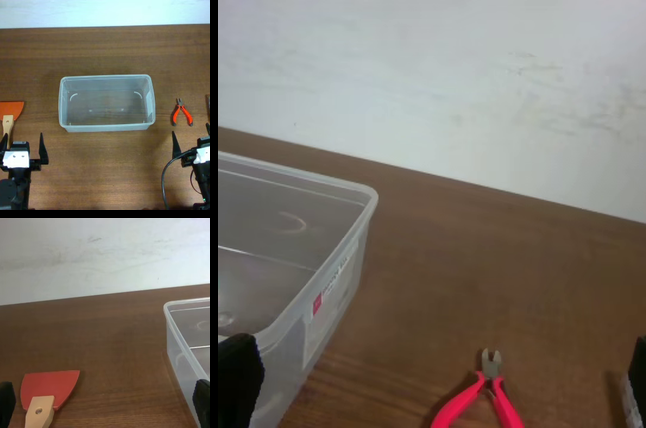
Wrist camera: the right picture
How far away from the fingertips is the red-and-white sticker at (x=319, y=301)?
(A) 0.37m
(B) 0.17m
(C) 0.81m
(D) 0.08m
B
